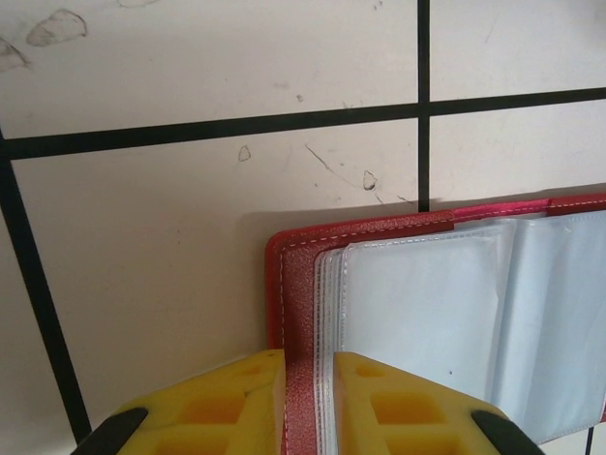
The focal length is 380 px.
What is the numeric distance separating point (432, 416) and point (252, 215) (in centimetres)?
5.8

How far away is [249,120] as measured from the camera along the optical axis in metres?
0.09

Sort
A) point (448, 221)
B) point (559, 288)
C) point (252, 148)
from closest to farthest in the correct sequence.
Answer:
point (252, 148), point (448, 221), point (559, 288)

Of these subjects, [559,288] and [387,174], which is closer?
[387,174]

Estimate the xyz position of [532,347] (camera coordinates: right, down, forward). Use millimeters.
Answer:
(83, 43, 137)

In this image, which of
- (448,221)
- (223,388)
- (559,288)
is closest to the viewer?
(223,388)

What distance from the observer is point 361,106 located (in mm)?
99

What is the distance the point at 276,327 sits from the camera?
0.331ft

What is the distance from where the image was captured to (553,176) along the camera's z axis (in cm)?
13.2

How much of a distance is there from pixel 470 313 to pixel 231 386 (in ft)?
0.27

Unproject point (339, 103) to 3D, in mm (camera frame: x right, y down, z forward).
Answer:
(9, -31, 96)

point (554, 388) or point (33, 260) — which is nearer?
point (33, 260)

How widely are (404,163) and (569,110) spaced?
0.07 m

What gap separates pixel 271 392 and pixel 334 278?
40 millimetres

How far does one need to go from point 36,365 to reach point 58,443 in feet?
0.07

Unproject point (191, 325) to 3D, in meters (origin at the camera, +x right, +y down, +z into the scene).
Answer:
(-0.028, 0.025, 0.095)

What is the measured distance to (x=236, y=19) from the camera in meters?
0.08

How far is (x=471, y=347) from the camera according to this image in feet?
0.41

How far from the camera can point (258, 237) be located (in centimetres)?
9.6

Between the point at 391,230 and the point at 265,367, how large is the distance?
0.168 feet

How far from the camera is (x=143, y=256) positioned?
0.286 feet

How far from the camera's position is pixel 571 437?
0.581ft
